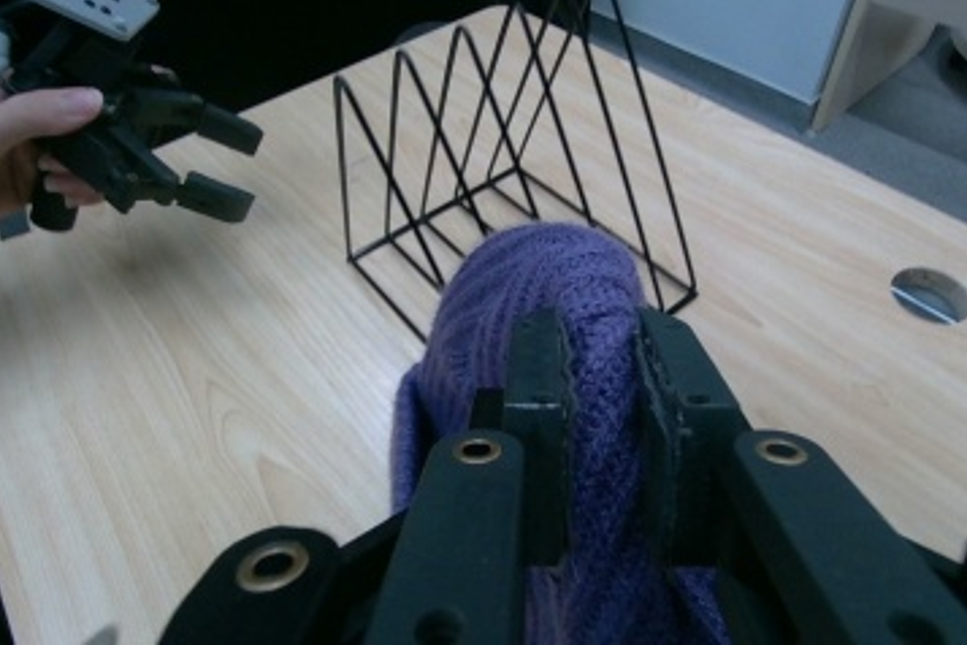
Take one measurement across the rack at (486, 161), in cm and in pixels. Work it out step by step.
True size ≈ 26.7 cm
Edge pixels: (342, 202), (660, 146)
Size in the image = √((660 − 342)² + (202 − 146)²) = 323 px
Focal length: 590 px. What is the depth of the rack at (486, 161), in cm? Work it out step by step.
Distance from the camera = focal length × true size / size in the image = 590 × 26.7 / 323 = 48.8 cm
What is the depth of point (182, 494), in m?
0.320
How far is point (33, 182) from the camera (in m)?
0.359
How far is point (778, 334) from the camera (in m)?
0.373
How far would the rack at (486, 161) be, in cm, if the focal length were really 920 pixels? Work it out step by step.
Distance from the camera = focal length × true size / size in the image = 920 × 26.7 / 323 = 76.0 cm
